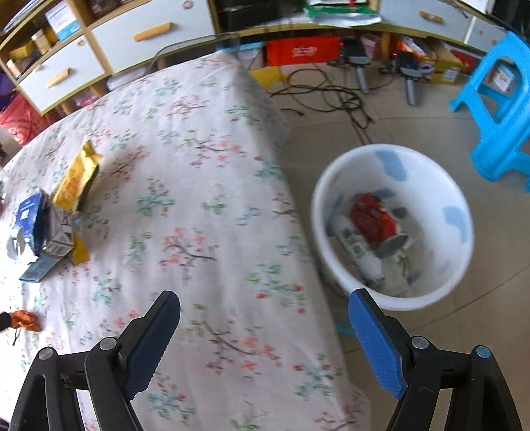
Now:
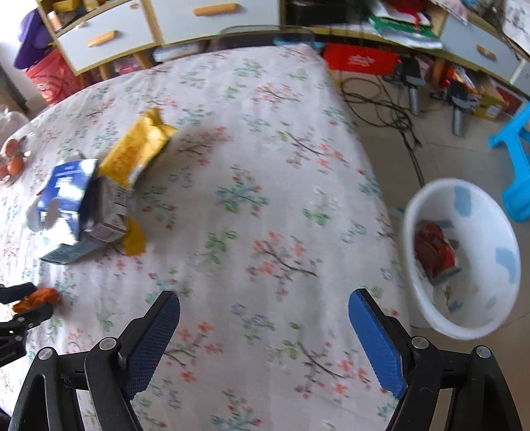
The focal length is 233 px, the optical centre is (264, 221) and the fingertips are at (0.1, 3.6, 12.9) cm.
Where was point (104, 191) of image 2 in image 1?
[53, 216]
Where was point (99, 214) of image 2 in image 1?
[50, 234]
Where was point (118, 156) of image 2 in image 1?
[66, 186]
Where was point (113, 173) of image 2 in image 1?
[64, 201]
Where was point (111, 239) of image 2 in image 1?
[64, 253]
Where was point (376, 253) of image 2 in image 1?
[272, 231]
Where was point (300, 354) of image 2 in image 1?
[207, 332]
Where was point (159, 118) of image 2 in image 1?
[92, 149]
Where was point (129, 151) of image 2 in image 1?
[73, 181]
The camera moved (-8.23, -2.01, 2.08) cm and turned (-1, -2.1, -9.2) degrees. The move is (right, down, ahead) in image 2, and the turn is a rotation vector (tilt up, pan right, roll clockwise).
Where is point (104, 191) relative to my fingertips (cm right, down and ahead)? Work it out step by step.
Same point in image 1: (53, 216)
Lens distortion: too large to triangulate
Depth ~ 15.0 cm
Right of the camera ~ -12.5 cm
Down from the camera ~ -2.3 cm
From the fingertips = (right, down, depth) - fingertips = (-12.5, -2.3, 15.0) - (0.1, 3.6, 12.9) = (-12.6, -5.9, 2.1) cm
Between the fingers? no
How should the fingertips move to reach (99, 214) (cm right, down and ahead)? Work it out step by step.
Same point in image 1: (50, 234)
Lens distortion: too large to triangulate
Depth ~ 14.5 cm
Right of the camera ~ -12.6 cm
Down from the camera ~ -0.6 cm
From the fingertips = (right, down, depth) - fingertips = (-12.6, -0.6, 14.5) - (0.1, 3.6, 12.9) = (-12.7, -4.2, 1.6) cm
Between the fingers? no
